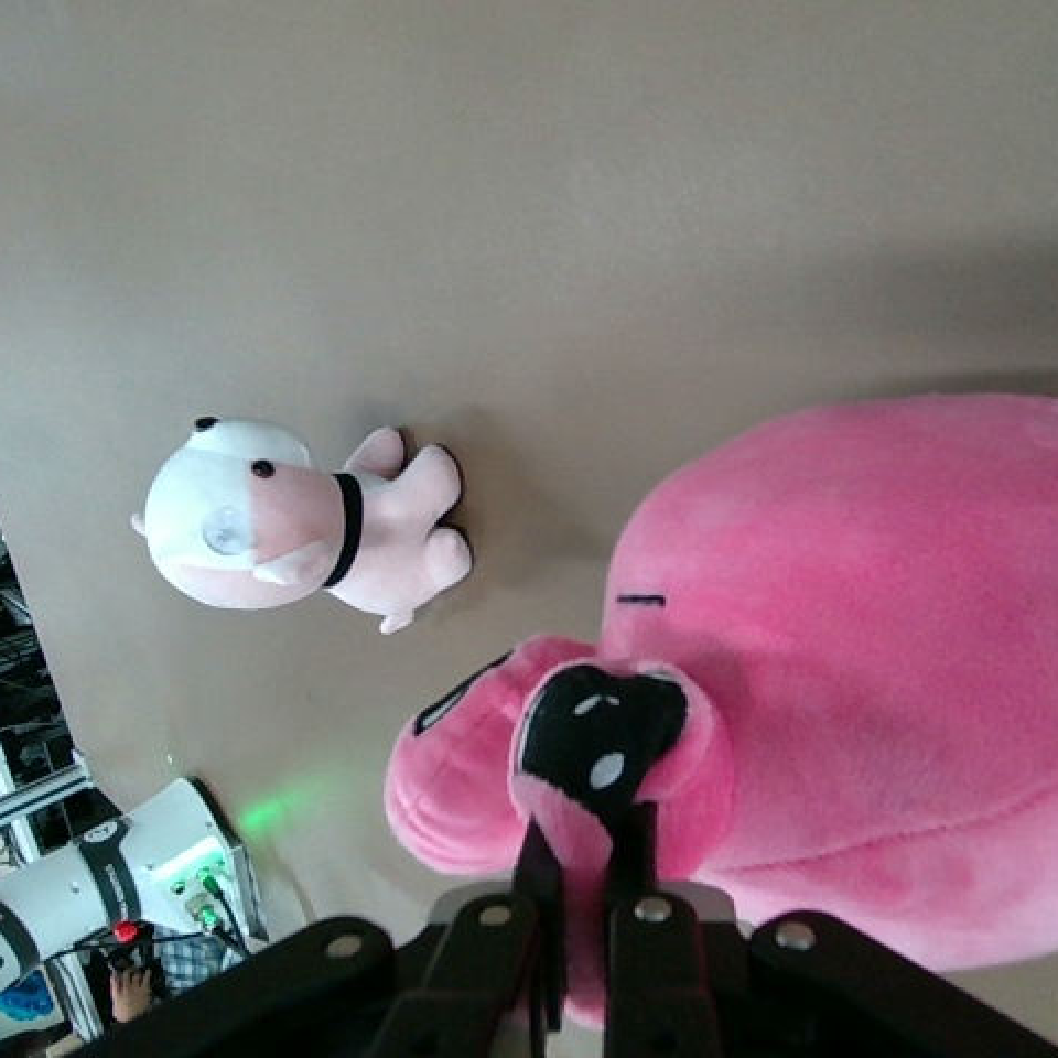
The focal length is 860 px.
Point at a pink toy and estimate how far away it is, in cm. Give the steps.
Position in the image: (245, 527)
Edge pixels: (151, 492), (466, 543)
Size in the image = √((466 − 151)² + (543 − 492)²) = 319 px
True size ≈ 18.3 cm
Depth = focal length × true size ÷ size in the image = 860 × 18.3 ÷ 319 = 49.3 cm
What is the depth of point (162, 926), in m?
1.11
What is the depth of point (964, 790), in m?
0.16
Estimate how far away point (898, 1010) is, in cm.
9.4
